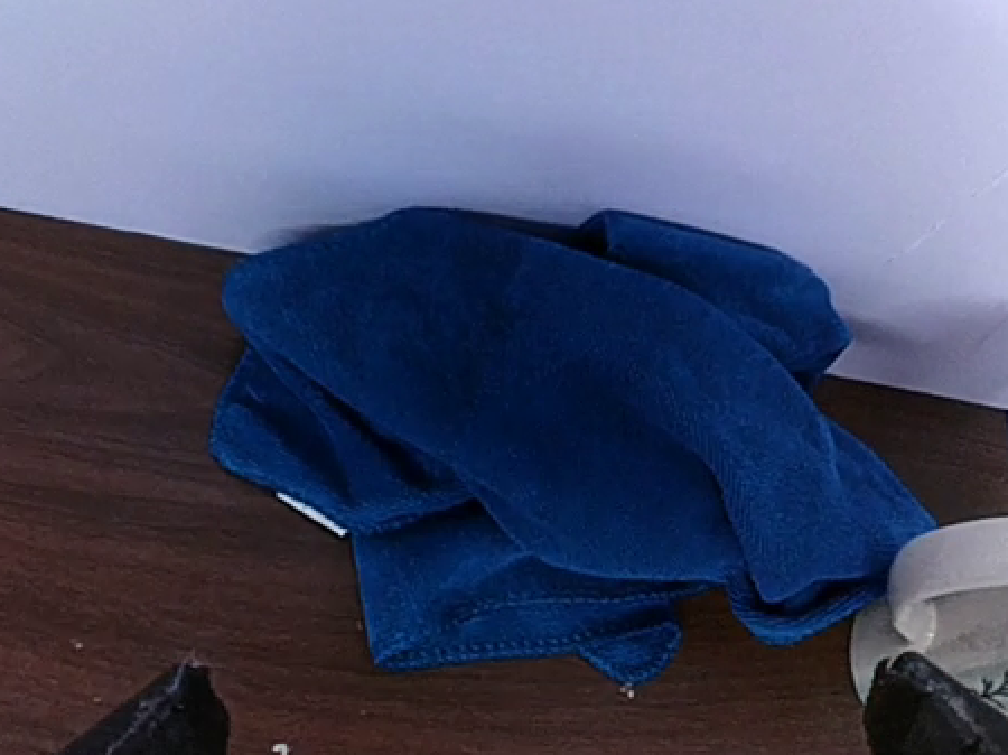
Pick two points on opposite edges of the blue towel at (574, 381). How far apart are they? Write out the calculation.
True size: about 13.5 cm
Edge pixels: (571, 652), (576, 229)
Size in pixels = sqrt((576 - 571)^2 + (652 - 229)^2) = 423 px
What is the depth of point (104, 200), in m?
0.235
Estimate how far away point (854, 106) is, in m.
0.183
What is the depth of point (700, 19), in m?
0.166
